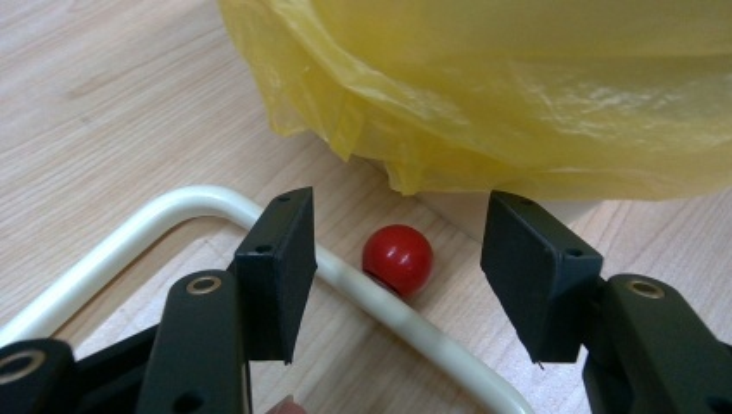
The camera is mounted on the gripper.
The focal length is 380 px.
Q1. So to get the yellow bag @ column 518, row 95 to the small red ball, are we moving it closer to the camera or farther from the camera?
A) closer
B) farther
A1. B

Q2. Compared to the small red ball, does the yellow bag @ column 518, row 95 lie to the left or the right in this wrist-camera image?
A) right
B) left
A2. A

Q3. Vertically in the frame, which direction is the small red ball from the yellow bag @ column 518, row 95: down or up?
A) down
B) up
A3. A

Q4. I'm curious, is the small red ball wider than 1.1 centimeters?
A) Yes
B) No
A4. A

